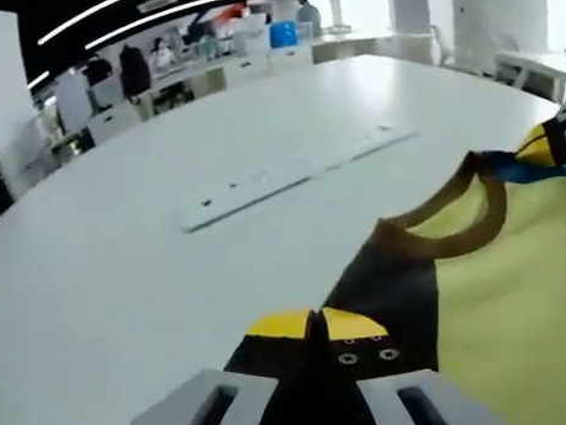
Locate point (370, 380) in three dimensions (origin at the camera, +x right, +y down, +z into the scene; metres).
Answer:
(0.023, 0.049, 0.061)

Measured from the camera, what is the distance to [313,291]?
0.157m

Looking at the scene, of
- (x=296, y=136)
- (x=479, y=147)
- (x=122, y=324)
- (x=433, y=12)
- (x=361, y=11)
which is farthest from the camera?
(x=361, y=11)

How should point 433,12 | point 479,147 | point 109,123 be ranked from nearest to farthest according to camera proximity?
point 479,147 < point 109,123 < point 433,12

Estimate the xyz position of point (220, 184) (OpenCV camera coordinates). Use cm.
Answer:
(-6.8, -3.0, 27.7)

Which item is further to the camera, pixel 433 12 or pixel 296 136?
pixel 433 12

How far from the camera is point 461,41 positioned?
8.888 feet

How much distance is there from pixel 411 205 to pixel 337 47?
8.547 ft

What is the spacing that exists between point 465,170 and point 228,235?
22.1 centimetres

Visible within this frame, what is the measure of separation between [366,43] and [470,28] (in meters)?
2.233

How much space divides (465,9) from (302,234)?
4.658 m

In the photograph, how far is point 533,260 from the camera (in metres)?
0.114

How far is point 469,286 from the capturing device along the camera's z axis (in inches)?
4.63

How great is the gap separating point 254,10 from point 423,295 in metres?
5.307

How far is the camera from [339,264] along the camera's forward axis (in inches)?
6.62

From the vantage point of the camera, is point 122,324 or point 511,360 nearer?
point 511,360

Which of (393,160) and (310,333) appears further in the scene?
(393,160)

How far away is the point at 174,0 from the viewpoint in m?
3.793

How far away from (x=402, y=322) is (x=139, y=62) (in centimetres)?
213.7

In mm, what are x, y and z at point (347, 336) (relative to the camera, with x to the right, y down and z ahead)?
(22, 46, 86)

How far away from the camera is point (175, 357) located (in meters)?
0.136

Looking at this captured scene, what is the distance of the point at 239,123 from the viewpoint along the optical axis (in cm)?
42.4

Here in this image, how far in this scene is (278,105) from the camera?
1.520 ft
